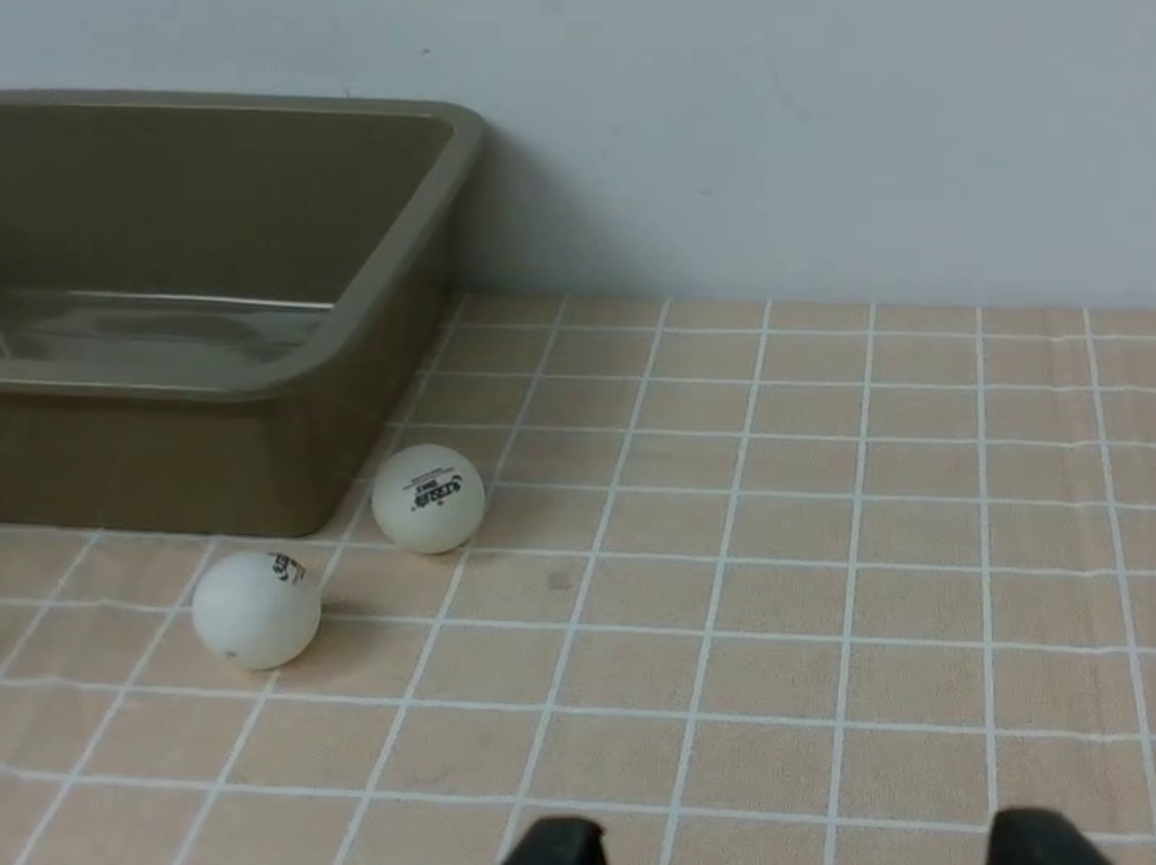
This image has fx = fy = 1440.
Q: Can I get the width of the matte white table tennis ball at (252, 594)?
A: 4.0 centimeters
